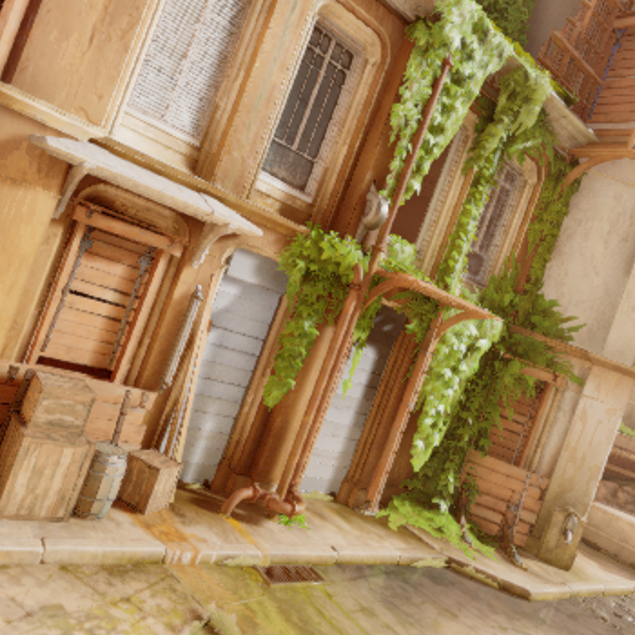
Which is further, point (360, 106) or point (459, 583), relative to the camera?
point (459, 583)

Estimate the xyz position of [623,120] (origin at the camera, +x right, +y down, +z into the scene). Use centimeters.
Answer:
(647, -422, 1248)

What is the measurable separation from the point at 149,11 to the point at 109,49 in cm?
76

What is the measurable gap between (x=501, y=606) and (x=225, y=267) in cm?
721

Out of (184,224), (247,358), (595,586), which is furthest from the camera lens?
(595,586)

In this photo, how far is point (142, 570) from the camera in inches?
272

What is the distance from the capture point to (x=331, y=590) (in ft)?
27.2

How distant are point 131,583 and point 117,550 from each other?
42 centimetres

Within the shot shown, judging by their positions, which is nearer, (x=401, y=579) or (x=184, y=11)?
(x=184, y=11)

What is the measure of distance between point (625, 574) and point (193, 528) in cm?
1139

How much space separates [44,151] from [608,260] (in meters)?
11.8

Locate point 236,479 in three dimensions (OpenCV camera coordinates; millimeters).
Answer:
(-1353, 2647, 9660)

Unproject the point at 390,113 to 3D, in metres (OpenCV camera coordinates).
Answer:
(1.19, -3.37, 9.43)

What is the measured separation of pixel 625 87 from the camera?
12.6m

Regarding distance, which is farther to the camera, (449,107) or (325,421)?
(325,421)

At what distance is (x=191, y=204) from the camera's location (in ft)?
23.9

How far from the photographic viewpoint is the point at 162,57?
7593mm

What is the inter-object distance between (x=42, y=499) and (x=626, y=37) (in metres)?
14.4

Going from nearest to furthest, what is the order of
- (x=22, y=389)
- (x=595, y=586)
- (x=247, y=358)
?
1. (x=22, y=389)
2. (x=247, y=358)
3. (x=595, y=586)

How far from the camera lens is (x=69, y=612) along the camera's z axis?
5.71m

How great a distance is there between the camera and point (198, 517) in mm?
8477

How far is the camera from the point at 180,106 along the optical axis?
790 cm

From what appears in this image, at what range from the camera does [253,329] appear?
949cm
